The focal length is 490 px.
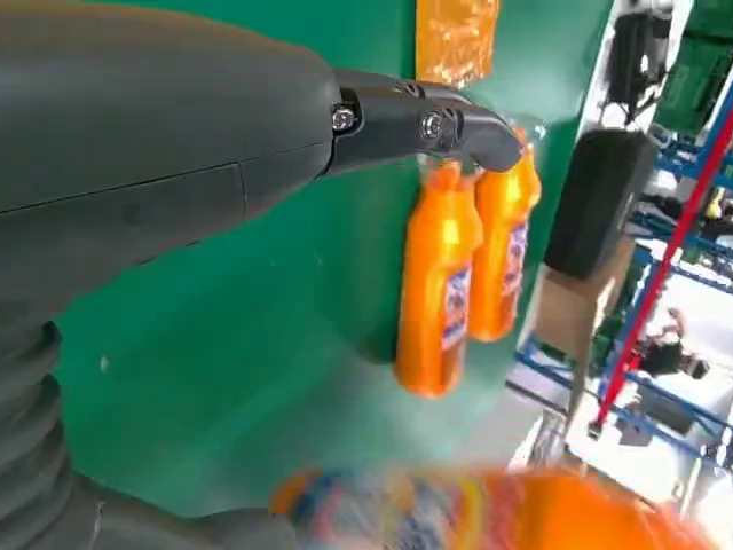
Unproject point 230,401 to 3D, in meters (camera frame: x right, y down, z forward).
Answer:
(-0.110, 0.103, 0.404)

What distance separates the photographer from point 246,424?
432 mm

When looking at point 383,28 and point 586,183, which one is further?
point 586,183

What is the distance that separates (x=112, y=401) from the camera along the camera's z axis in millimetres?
320

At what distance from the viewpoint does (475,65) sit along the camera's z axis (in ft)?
1.42

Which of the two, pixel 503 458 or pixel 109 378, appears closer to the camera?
pixel 109 378

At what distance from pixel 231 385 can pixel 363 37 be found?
28.1 cm

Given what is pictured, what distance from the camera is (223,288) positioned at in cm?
34.8

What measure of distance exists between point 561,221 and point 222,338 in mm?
601

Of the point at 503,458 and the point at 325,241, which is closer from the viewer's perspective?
the point at 325,241

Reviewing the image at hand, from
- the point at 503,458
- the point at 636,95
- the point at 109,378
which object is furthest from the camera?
the point at 503,458

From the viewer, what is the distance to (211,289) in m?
0.34

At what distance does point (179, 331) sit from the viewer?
1.103 feet

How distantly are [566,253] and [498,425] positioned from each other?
999mm

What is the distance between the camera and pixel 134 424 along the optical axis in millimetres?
340

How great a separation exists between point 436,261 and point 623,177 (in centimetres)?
44.6

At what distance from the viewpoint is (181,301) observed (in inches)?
12.87

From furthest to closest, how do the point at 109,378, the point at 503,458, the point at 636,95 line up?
the point at 503,458 → the point at 636,95 → the point at 109,378

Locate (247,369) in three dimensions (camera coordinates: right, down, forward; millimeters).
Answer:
(-96, 77, 404)

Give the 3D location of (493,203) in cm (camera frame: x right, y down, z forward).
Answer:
(13.2, -7.4, 50.6)

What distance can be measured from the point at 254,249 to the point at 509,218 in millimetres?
281

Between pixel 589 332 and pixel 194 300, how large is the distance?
0.79 m

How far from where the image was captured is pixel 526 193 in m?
0.51
